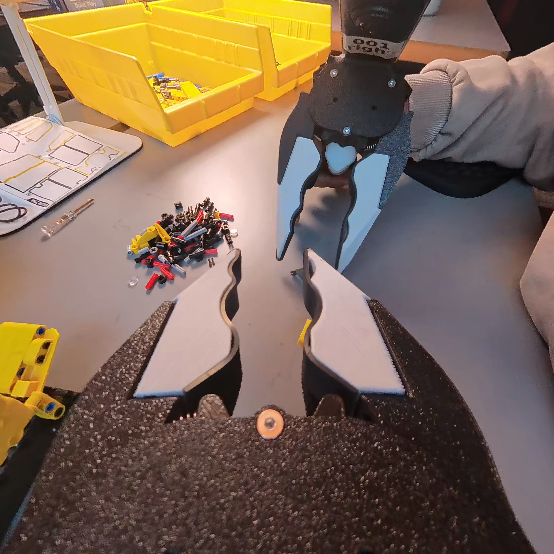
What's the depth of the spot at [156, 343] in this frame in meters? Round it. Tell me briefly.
The spot at [156, 343] sits about 0.08 m away.
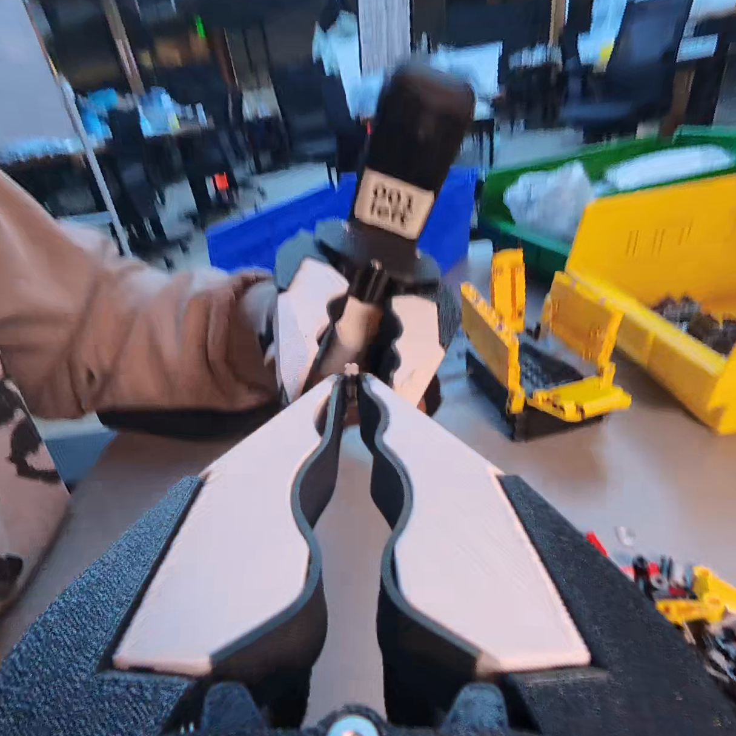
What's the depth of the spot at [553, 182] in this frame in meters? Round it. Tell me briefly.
The spot at [553, 182] sits about 0.50 m away.
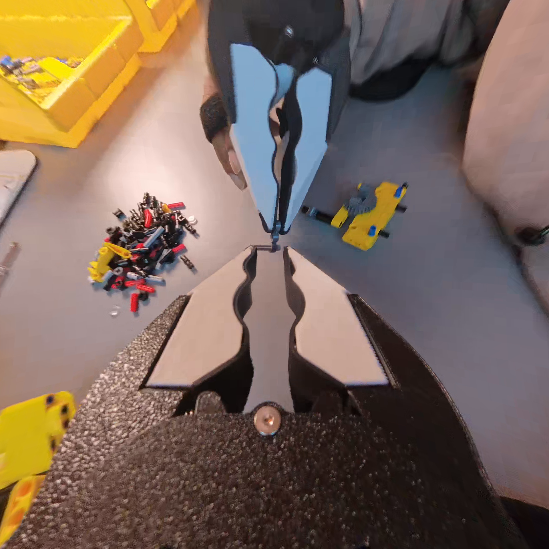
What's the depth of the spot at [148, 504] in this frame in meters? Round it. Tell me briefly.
The spot at [148, 504] sits about 0.04 m away.
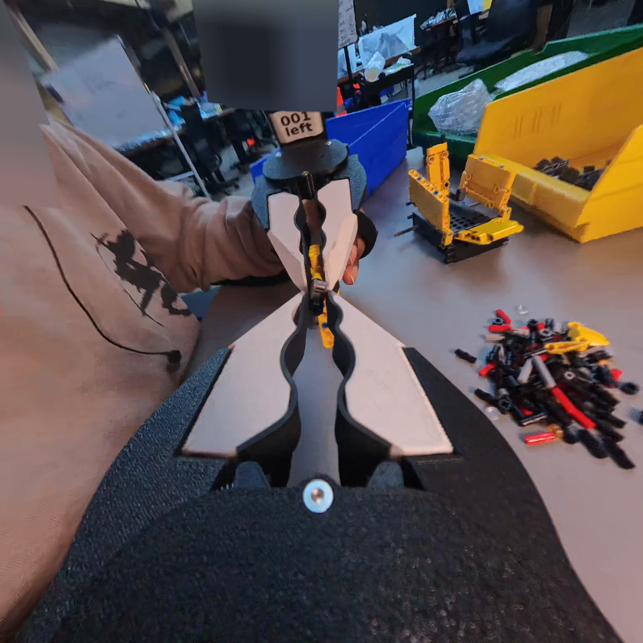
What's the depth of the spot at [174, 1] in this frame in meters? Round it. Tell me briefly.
The spot at [174, 1] sits about 4.54 m away.
